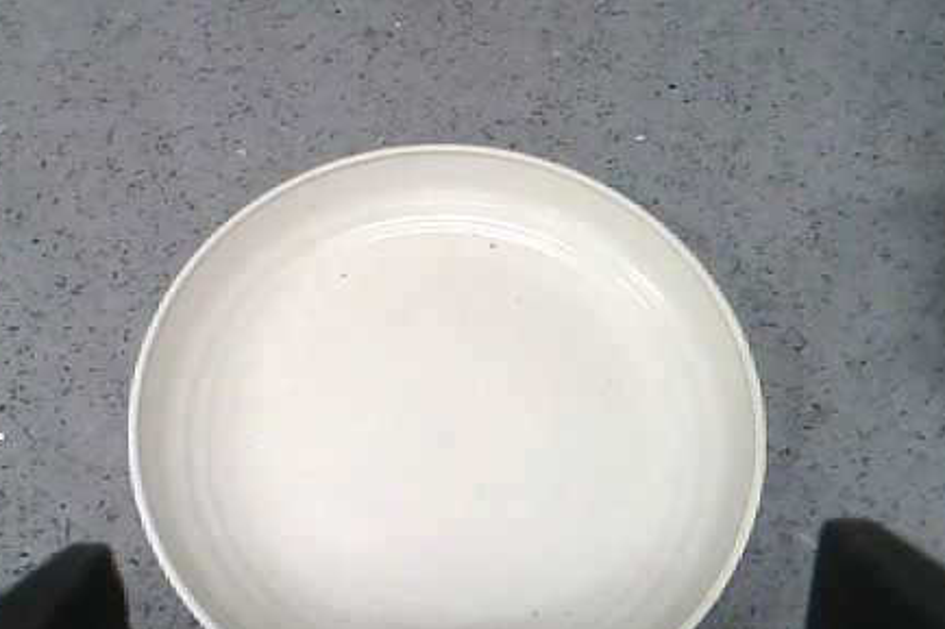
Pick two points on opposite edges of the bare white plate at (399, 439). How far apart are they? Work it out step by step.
Actual size ≈ 19.0 cm
Edges: (131, 439), (763, 439)
Size in the image = 763 - 131 = 632 px
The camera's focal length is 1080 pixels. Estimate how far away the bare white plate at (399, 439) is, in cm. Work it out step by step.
Distance from the camera = focal length * actual size / size in the image = 1080 * 19.0 / 632 = 32.5 cm
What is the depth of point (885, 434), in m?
0.365
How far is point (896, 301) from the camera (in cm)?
39.1
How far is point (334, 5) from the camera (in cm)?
44.6
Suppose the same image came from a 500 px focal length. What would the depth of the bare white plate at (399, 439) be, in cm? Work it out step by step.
Distance from the camera = focal length * actual size / size in the image = 500 * 19.0 / 632 = 15.0 cm
